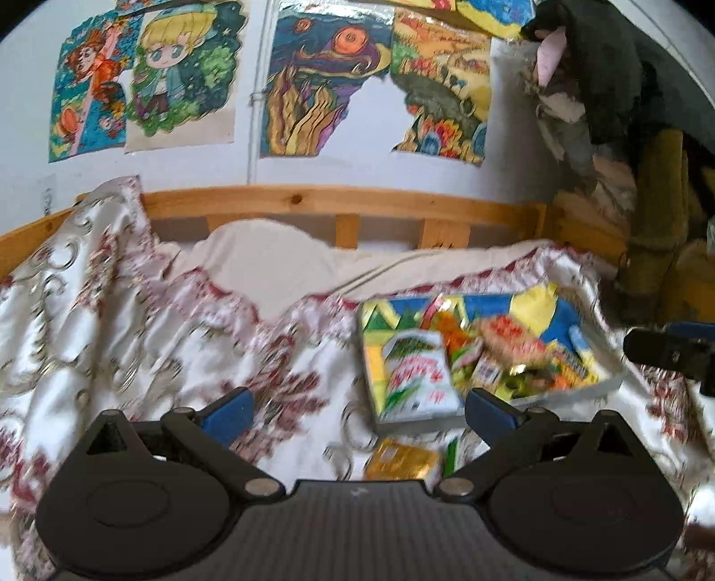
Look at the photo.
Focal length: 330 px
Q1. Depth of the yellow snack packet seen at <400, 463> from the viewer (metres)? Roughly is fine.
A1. About 0.28 metres from the camera.

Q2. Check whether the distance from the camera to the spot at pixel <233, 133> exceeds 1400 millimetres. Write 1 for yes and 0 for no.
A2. 0

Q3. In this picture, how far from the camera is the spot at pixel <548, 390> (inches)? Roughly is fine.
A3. Its depth is about 13 inches.

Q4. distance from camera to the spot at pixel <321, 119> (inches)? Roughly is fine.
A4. I'd estimate 24 inches.

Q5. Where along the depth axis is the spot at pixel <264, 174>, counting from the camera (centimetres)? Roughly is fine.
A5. Roughly 63 centimetres from the viewpoint.

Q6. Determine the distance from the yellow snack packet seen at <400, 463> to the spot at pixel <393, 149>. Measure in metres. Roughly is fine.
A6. Just about 0.63 metres.

